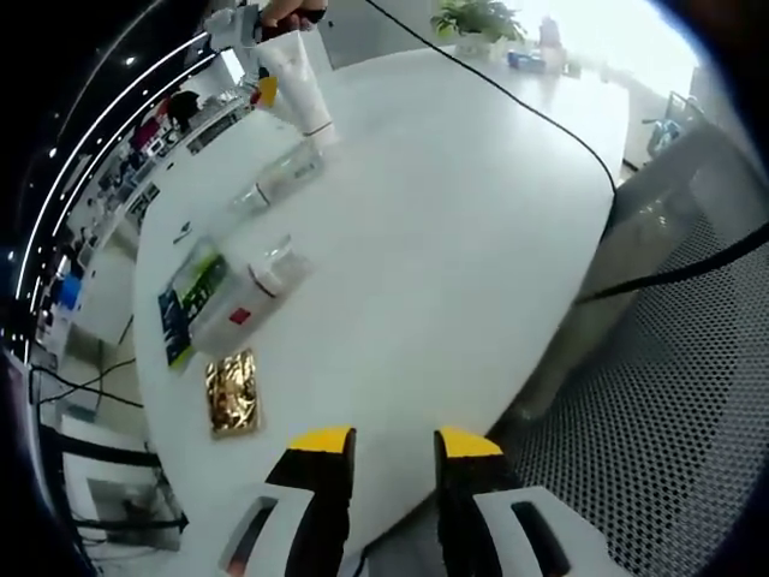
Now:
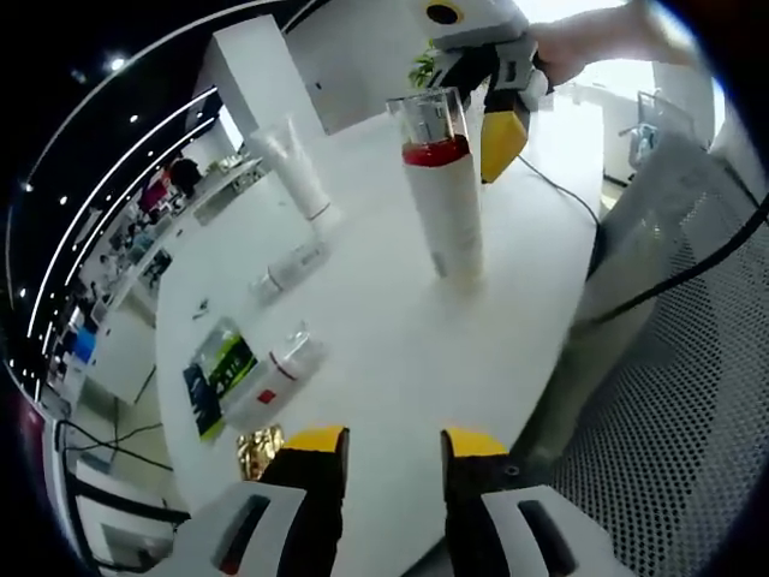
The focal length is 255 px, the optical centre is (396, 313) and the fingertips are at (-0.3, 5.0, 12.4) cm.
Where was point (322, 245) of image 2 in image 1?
[318, 159]
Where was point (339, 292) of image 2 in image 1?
[331, 206]
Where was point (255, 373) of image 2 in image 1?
[229, 289]
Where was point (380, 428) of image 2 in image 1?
[362, 359]
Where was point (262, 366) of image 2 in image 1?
[237, 281]
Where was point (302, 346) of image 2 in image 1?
[283, 259]
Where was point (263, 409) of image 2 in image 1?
[236, 331]
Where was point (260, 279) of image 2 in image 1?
[245, 194]
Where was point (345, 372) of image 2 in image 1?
[327, 289]
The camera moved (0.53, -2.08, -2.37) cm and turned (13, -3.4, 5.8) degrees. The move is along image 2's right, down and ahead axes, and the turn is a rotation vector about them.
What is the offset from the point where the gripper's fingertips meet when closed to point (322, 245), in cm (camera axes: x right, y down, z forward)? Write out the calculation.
Match in image 1: (318, 159)
Lens distortion: too large to triangulate
Depth ≈ 30.2 cm
Right of the camera ≈ -9.3 cm
Down from the camera ≈ -8.5 cm
From the fingertips = (right, down, depth) - fingertips = (-9.3, -8.5, 30.2) - (-0.3, 5.0, 12.4) = (-9.0, -13.5, 17.8) cm
Between the fingers? no
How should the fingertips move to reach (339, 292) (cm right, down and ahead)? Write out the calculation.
Match in image 1: (331, 206)
Lens distortion: too large to triangulate
Depth ≈ 26.6 cm
Right of the camera ≈ -6.1 cm
Down from the camera ≈ -2.2 cm
From the fingertips = (right, down, depth) - fingertips = (-6.1, -2.2, 26.6) - (-0.3, 5.0, 12.4) = (-5.8, -7.2, 14.2) cm
Between the fingers? no
